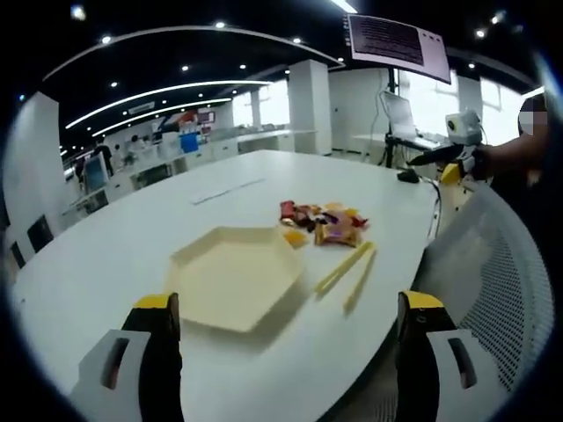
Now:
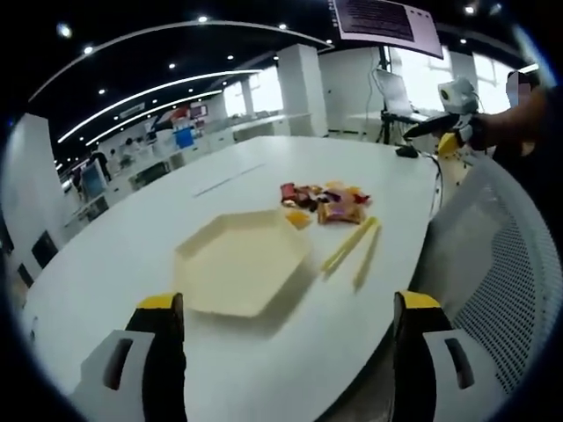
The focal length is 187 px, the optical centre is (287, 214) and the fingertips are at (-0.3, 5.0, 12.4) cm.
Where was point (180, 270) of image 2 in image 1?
[175, 277]
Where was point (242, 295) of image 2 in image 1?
[235, 310]
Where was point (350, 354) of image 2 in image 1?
[340, 371]
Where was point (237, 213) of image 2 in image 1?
[234, 227]
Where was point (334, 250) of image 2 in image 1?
[328, 272]
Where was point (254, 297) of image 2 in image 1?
[247, 313]
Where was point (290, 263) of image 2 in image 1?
[284, 282]
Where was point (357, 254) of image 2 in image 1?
[350, 277]
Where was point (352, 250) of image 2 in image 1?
[346, 273]
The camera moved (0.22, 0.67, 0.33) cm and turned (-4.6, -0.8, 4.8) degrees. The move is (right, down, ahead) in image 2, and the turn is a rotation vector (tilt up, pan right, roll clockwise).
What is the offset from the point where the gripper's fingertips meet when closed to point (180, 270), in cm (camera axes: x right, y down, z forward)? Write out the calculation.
In image 1: (175, 277)
Lens distortion: too large to triangulate
Depth: about 24.9 cm
Right of the camera: about -16.8 cm
Down from the camera: about 8.7 cm
From the fingertips = (right, down, depth) - fingertips = (-16.8, 8.7, 24.9) - (-0.3, 5.0, 12.4) = (-16.5, 3.7, 12.5) cm
Is that point where the fingertips would close? no
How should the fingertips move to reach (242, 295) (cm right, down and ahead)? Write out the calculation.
In image 1: (235, 310)
Lens distortion: too large to triangulate
Depth: about 21.7 cm
Right of the camera: about -5.8 cm
Down from the camera: about 10.3 cm
From the fingertips = (right, down, depth) - fingertips = (-5.8, 10.3, 21.7) - (-0.3, 5.0, 12.4) = (-5.5, 5.3, 9.3) cm
Is that point where the fingertips would close? no
